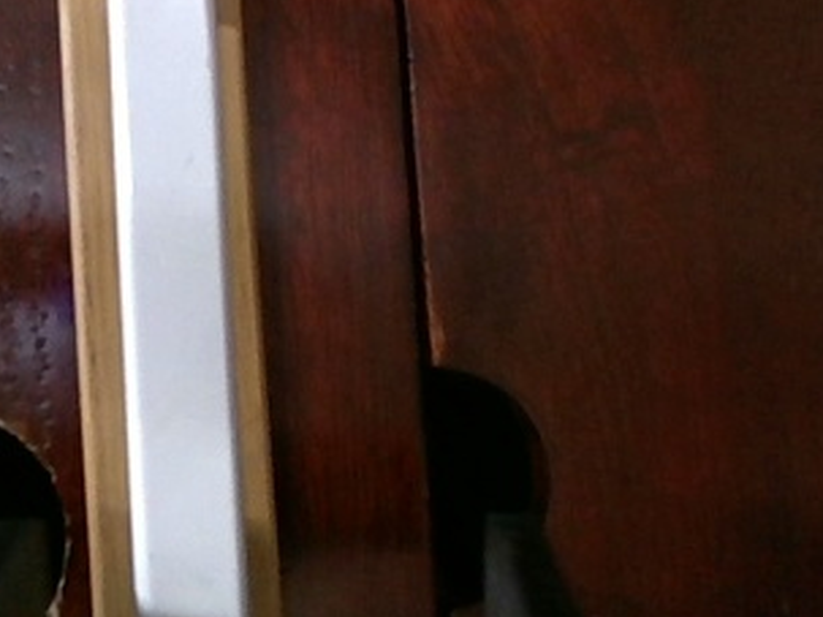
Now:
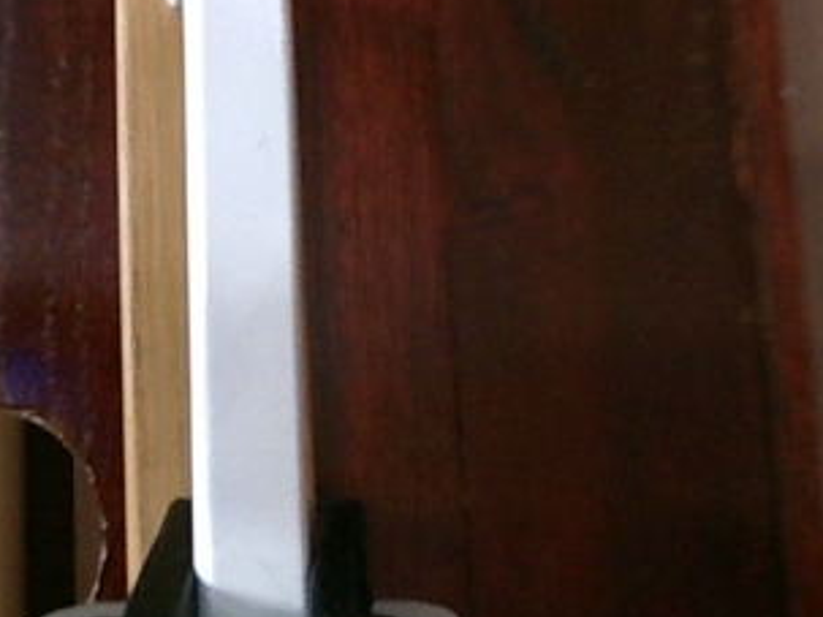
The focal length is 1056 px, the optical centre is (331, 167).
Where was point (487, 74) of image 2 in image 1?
out of view
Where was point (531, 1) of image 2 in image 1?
out of view
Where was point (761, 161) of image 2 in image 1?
out of view
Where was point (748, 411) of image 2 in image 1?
out of view
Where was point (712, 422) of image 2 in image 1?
out of view
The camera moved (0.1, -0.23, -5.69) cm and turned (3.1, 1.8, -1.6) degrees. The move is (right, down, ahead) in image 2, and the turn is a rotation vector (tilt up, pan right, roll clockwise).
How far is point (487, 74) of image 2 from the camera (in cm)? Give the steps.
Match in image 1: out of view, so can't triangulate
Estimated depth ≈ 24.8 cm
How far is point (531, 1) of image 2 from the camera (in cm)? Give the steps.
Match in image 1: out of view, so can't triangulate
Estimated depth ≈ 25.3 cm
